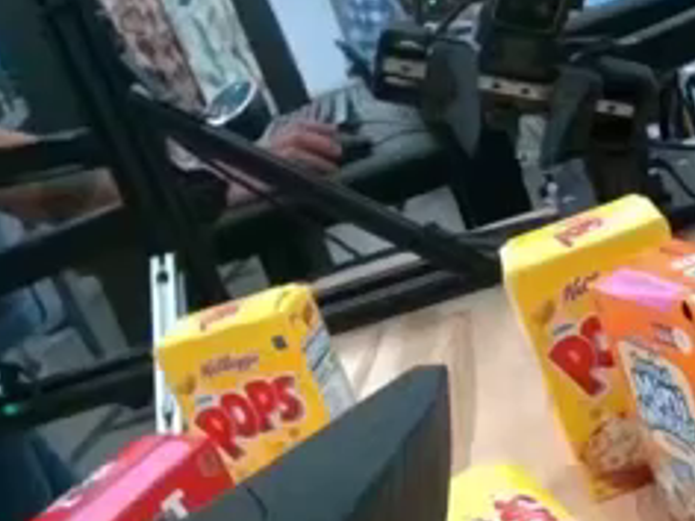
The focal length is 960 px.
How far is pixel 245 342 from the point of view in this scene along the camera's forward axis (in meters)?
0.50

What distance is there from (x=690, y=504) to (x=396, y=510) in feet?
1.00

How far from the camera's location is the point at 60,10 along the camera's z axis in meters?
0.72

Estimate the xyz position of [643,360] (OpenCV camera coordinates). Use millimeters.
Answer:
(108, 37, 336)

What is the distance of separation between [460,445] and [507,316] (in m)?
0.18

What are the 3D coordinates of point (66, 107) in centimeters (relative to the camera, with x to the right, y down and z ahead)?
(-20.7, -11.7, 78.1)

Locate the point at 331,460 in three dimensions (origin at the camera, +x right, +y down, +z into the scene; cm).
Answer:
(-0.1, 1.7, 8.1)

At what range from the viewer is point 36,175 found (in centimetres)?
76.6

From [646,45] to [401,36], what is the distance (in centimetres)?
16.8

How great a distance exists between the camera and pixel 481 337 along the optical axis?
2.227 feet

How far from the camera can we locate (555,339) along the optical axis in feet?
1.36

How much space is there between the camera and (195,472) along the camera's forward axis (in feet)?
1.20

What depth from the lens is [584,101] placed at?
0.61 meters

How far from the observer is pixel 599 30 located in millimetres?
678

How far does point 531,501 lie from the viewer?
0.22 m

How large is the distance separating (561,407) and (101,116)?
443 mm
